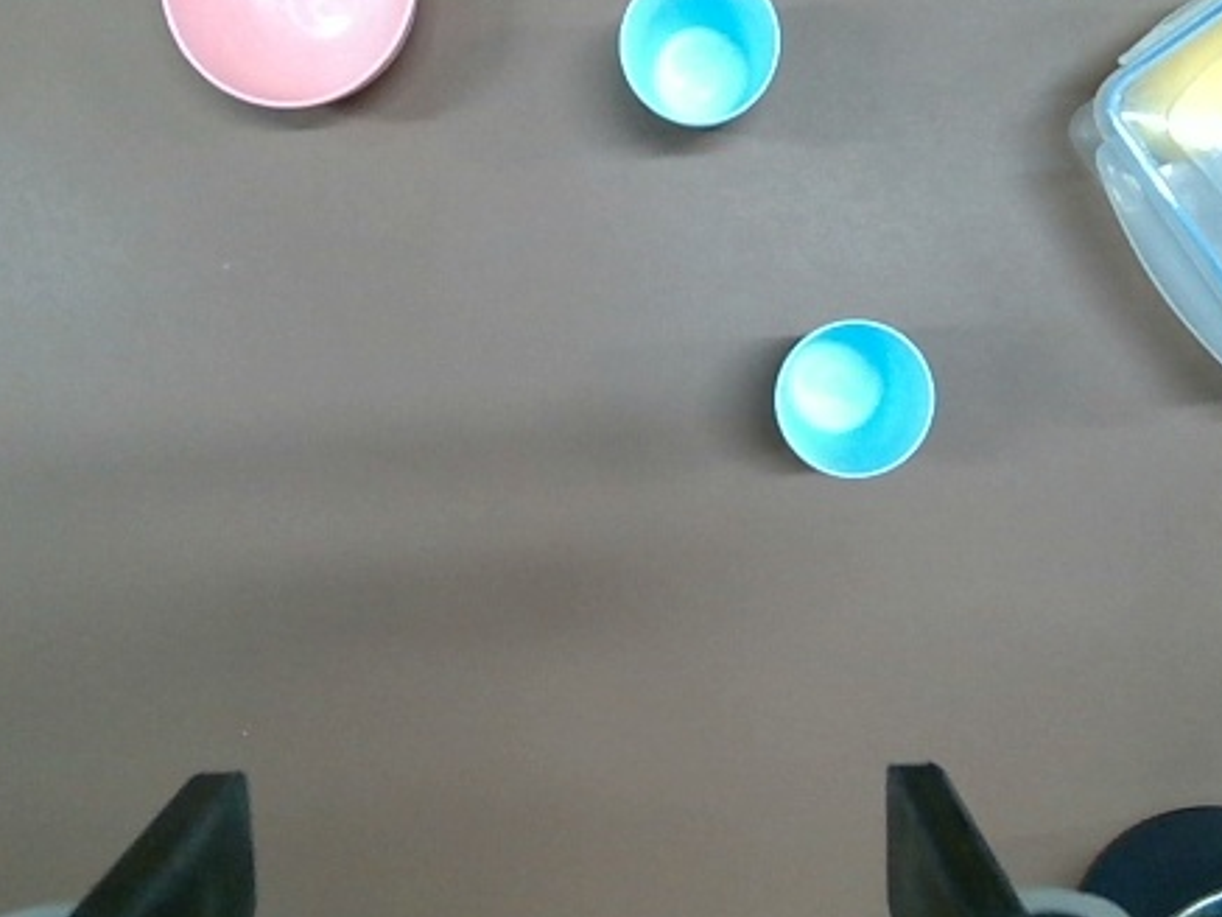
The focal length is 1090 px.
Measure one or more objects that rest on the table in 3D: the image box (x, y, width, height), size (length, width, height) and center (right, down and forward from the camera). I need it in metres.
- blue cup: [775, 319, 162, 159], [0.082, 0.076, 0.044], [0.129, -0.032, 0.577] m

